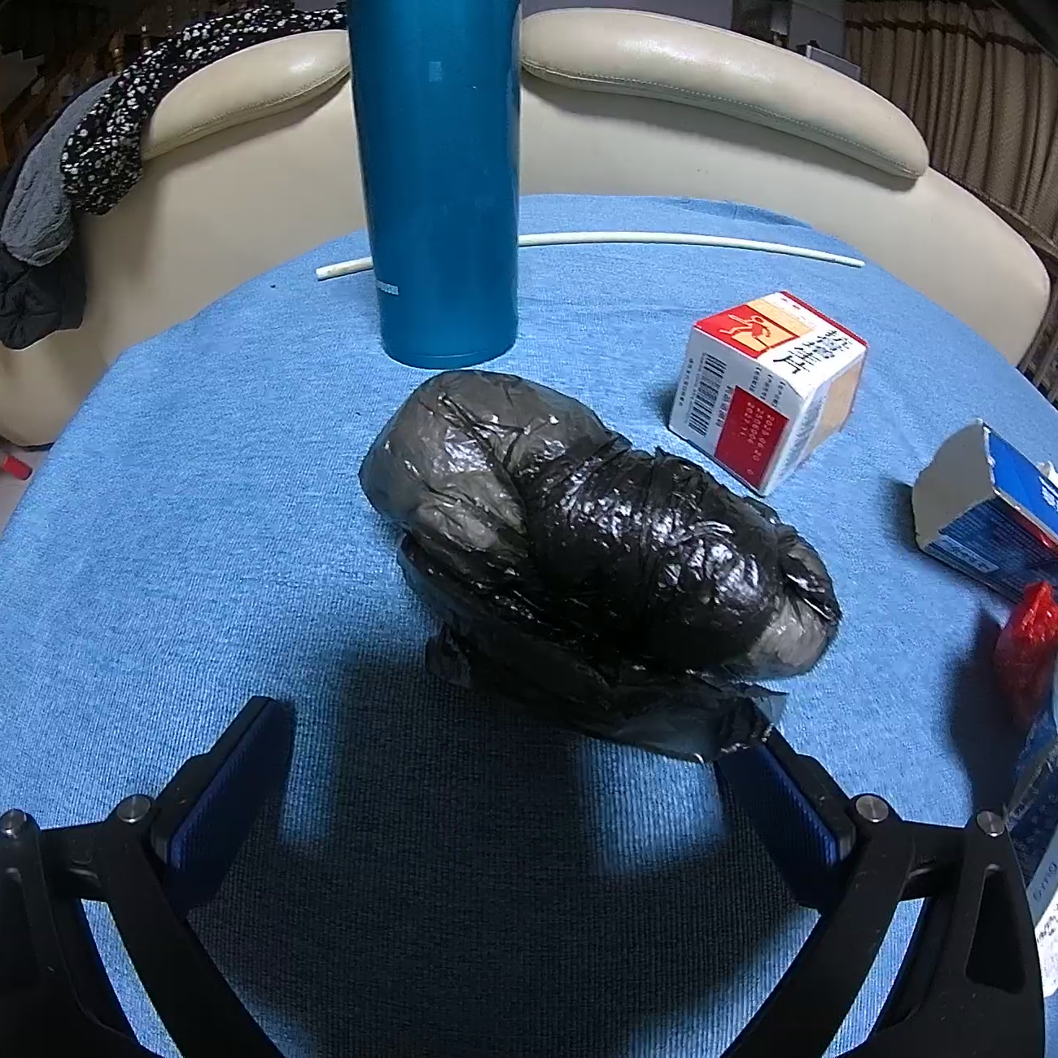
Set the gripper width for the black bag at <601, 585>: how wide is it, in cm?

roughly 6.4 cm

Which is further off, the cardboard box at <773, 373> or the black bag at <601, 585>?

the cardboard box

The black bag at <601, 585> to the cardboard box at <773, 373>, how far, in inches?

roughly 3.9 in

